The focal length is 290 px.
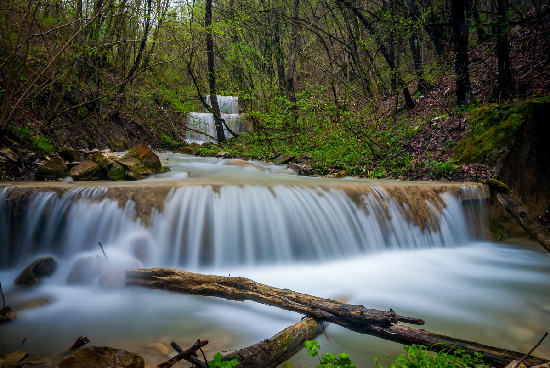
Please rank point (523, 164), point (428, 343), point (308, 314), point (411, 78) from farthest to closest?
1. point (411, 78)
2. point (523, 164)
3. point (308, 314)
4. point (428, 343)

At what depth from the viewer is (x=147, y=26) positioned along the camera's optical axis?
8781 mm

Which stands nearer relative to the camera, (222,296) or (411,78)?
(222,296)

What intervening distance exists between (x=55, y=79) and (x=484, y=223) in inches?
366

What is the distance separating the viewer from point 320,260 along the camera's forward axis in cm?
429

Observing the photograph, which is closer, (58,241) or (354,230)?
(58,241)

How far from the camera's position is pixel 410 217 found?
198 inches

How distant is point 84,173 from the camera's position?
539 cm

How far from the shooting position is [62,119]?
8.03 meters

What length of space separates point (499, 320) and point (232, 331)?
2507 mm

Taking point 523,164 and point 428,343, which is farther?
point 523,164

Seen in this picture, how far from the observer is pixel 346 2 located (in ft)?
28.9

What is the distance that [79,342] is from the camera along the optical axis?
2252 millimetres

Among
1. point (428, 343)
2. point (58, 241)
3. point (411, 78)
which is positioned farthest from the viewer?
point (411, 78)

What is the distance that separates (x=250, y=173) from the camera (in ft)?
24.8

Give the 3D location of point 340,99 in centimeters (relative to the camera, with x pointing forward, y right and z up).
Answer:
(985, 220, 287)

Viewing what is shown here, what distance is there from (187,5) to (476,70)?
10020 mm

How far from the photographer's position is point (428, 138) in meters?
8.04

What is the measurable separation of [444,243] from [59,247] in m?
5.91

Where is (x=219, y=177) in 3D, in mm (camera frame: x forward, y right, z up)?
(6723, -1280, 148)

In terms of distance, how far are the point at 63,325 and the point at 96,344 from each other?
54 centimetres

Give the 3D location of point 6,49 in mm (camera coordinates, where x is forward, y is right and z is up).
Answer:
(4965, -4564, 2290)

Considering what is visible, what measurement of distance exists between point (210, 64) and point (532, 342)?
38.4 ft
